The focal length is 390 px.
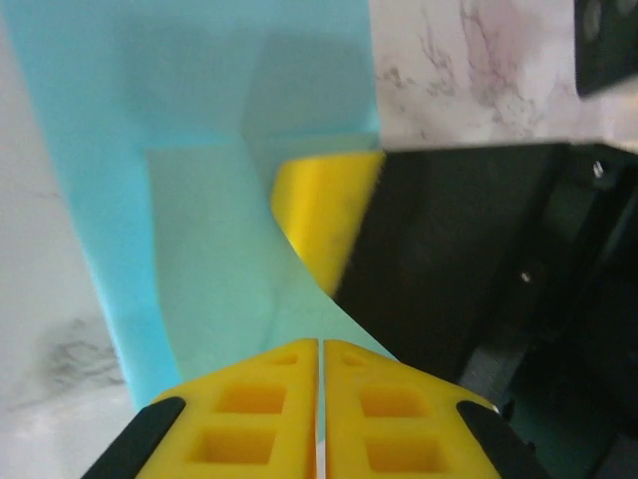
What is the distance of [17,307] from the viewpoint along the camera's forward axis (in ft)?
0.275

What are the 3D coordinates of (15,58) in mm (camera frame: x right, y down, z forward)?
(-60, -35, 76)

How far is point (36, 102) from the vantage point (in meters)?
0.079

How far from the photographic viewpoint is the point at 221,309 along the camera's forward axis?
113 mm

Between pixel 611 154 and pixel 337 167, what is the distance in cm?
5.5

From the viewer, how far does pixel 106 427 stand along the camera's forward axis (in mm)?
99

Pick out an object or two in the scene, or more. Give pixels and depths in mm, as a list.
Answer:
- paper (199, 150): 101 mm

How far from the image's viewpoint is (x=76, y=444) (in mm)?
96

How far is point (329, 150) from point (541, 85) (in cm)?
14.5

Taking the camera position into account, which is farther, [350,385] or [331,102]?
[331,102]

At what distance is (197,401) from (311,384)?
1.9 cm

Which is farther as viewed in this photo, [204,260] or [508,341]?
[204,260]

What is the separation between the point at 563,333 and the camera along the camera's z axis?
82mm

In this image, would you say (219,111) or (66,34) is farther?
(219,111)

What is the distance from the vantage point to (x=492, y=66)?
172 mm

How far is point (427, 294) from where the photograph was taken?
0.082 m

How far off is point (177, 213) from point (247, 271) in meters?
0.027

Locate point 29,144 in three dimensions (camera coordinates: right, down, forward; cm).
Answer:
(-6.0, -1.9, 8.0)
